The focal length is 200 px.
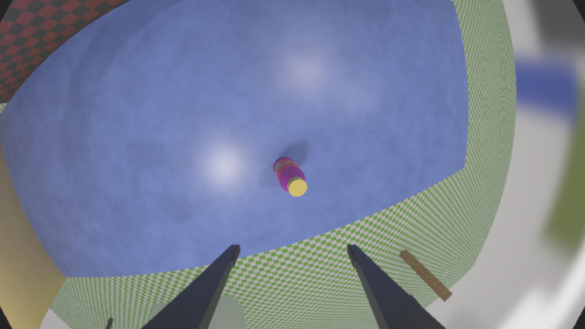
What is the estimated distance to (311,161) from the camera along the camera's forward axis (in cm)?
43.2

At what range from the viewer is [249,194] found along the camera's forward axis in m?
0.420

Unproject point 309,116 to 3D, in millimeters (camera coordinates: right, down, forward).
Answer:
(34, -97, 401)

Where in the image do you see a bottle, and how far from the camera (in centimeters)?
[290,176], 33.3 centimeters

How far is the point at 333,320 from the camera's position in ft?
6.378

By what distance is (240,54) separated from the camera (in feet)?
1.084

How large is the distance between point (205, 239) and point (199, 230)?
0.095 ft

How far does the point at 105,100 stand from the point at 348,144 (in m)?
0.548

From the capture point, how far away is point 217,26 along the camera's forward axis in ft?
0.984

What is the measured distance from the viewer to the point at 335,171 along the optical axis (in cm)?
45.6

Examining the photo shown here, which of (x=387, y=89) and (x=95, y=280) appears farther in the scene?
(x=95, y=280)

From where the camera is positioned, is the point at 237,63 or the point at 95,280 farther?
the point at 95,280

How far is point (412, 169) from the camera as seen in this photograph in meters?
0.525

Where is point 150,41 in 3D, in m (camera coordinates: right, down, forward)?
(-0.275, -0.238, 0.271)

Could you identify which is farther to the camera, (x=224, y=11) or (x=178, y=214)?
(x=178, y=214)

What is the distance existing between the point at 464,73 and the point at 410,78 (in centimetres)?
32.6

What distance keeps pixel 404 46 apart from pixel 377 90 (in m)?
0.159

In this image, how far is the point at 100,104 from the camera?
27.3 centimetres
